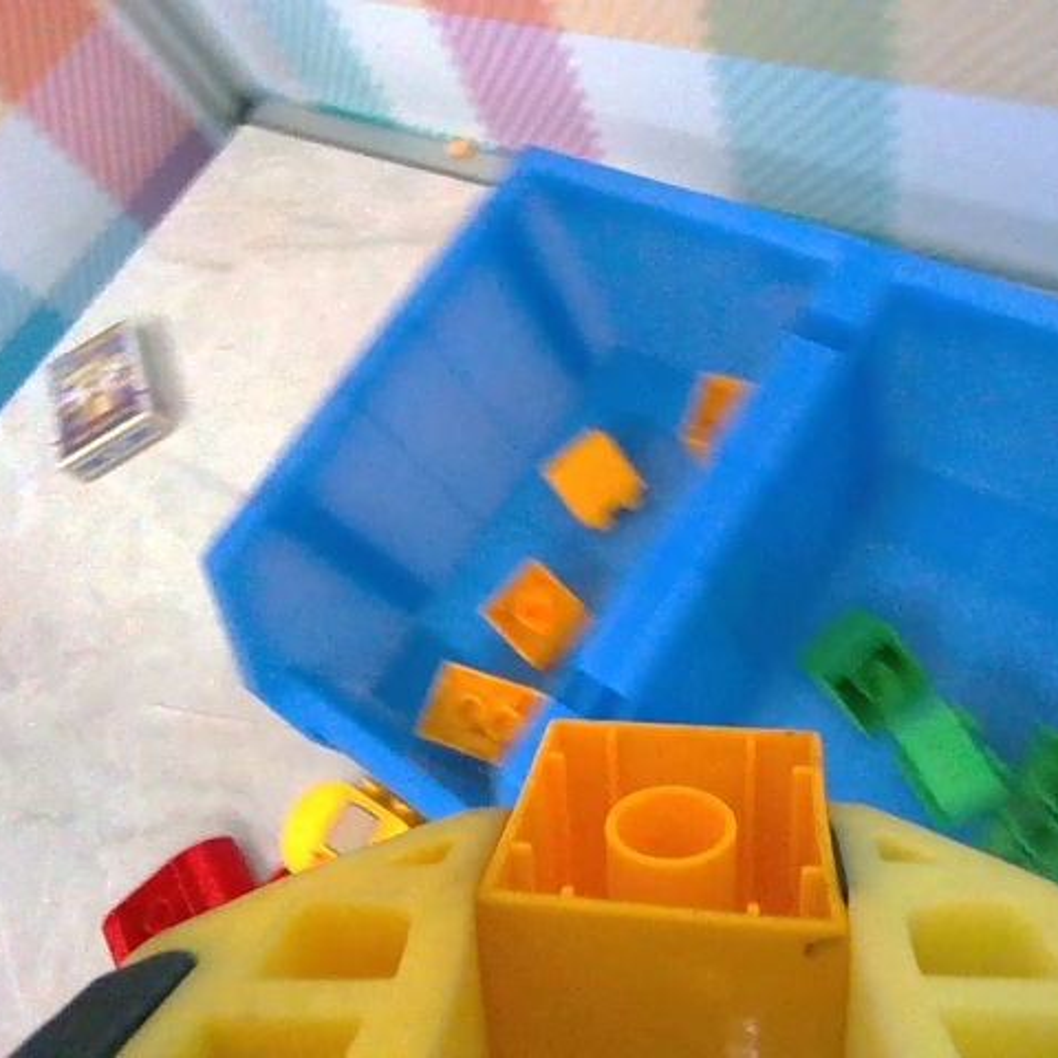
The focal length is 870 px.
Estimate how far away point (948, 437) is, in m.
0.329
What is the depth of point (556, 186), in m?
0.342
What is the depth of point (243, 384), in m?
0.496
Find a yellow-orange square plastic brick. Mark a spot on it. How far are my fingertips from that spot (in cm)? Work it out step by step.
Where the fingertips would meet: pixel (658, 858), depth ~ 9.3 cm
Yellow-orange square plastic brick: pixel (664, 838), depth ~ 8.9 cm
Ahead = object depth - fingertip depth = 8.9 - 9.3 = -0.4 cm
Right of the fingertips ~ 0.1 cm
Down from the fingertips ~ -0.3 cm
Distance = sqrt(ahead**2 + right**2 + down**2) = sqrt((-0.4)**2 + 0.1**2 + (-0.3)**2) = 0.5 cm
